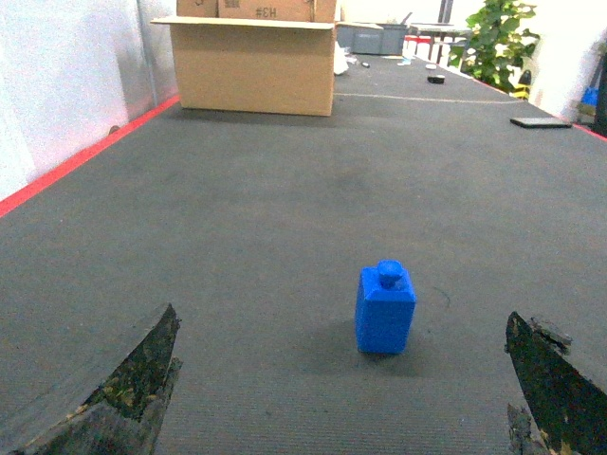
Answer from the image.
From this vantage point, how far off is the spot at pixel <220, 348>? I need it in centimeters. A rough figure will do.
37cm
Give me the range from the camera to the spot at pixel <170, 118>. I need it in centimeters. A rough figure will do.
109cm
does the spot at pixel <524, 108> sit closer to the lens than the spot at pixel <327, 83> does
Nope
